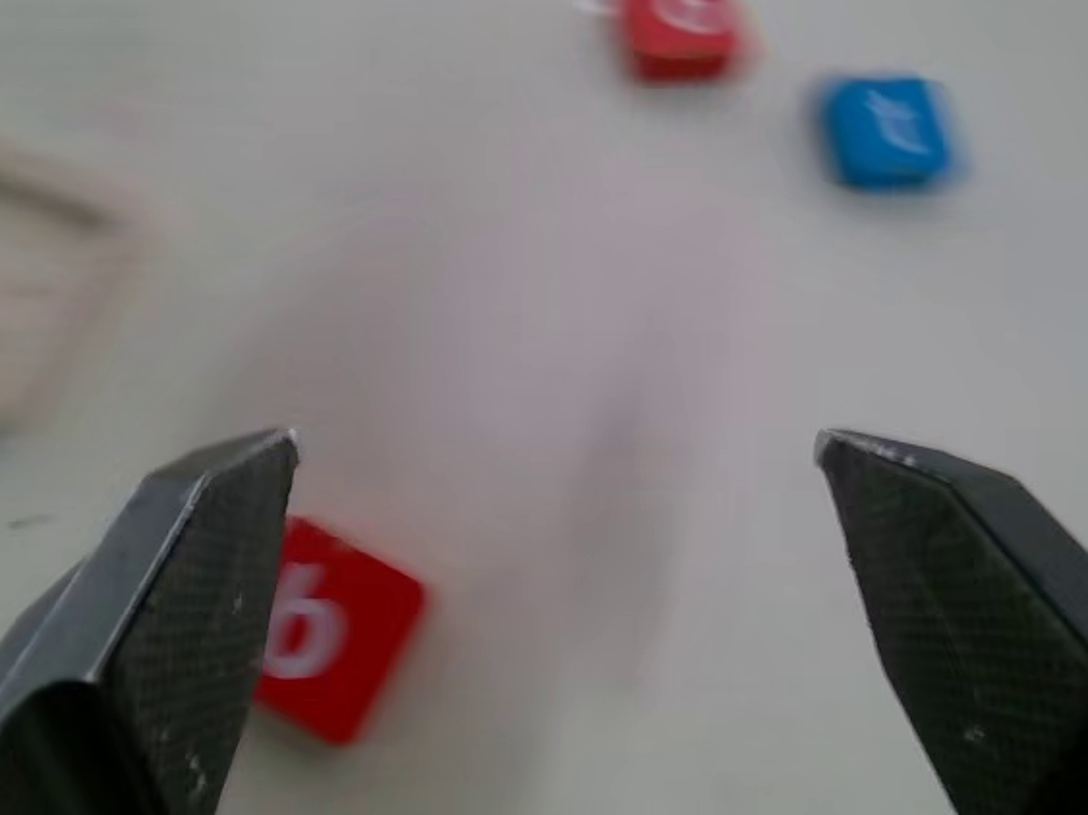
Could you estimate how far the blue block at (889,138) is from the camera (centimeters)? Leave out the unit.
19.5
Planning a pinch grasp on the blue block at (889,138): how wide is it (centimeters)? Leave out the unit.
3.1
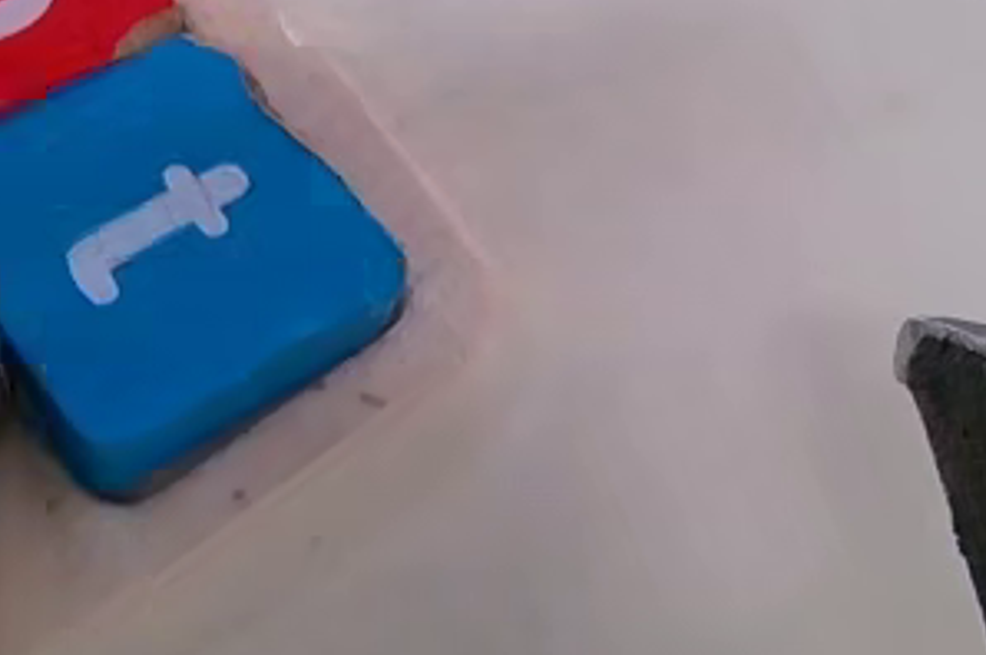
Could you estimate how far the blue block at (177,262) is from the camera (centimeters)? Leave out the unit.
10.7
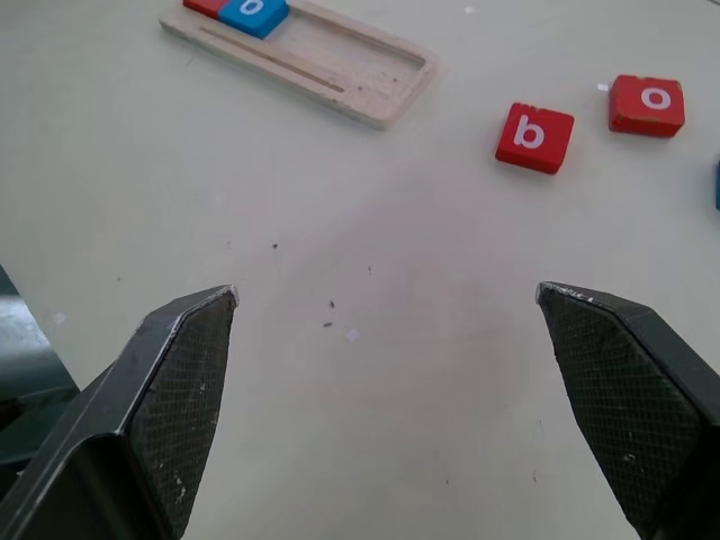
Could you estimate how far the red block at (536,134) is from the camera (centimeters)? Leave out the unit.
21.0
